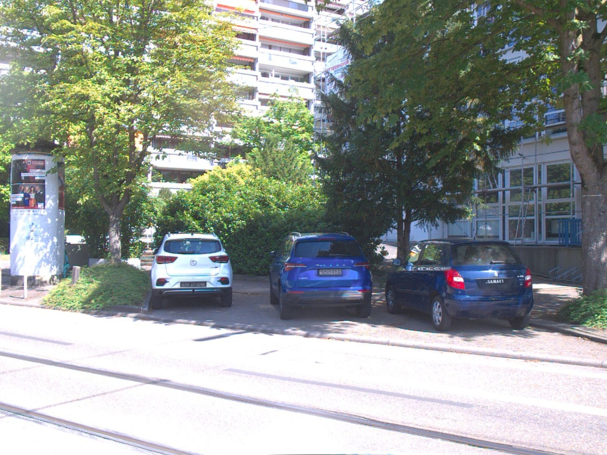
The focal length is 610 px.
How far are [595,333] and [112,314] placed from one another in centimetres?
910

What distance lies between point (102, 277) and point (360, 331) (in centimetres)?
764

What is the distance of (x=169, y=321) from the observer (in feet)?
38.7

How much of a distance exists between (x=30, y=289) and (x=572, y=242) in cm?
1803

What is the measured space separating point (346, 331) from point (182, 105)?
888cm

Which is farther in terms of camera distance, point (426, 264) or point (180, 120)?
point (180, 120)

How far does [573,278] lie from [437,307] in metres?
11.2

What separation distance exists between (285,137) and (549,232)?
32321mm

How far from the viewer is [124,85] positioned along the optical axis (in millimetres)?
17430

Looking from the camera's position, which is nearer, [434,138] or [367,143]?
[434,138]

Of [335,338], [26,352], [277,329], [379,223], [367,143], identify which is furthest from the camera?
[379,223]

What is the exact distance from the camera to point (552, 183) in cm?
2149

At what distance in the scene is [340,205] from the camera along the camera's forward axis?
65.6 feet

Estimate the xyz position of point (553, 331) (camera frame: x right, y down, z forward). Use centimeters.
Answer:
(409, 162, 996)

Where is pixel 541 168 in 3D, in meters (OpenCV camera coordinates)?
(8.95, -2.10, 22.87)

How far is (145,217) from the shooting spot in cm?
2533

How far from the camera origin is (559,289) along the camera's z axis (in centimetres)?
1673

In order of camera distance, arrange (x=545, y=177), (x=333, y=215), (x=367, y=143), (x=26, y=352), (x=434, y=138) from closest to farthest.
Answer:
(x=26, y=352) → (x=434, y=138) → (x=367, y=143) → (x=333, y=215) → (x=545, y=177)

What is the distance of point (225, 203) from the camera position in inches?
874

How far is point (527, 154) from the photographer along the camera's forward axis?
23.5 metres

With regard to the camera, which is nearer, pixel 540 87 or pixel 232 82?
pixel 540 87

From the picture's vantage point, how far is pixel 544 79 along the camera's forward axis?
1447 centimetres

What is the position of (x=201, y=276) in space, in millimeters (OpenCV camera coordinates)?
(-2187, 1011, 13160)
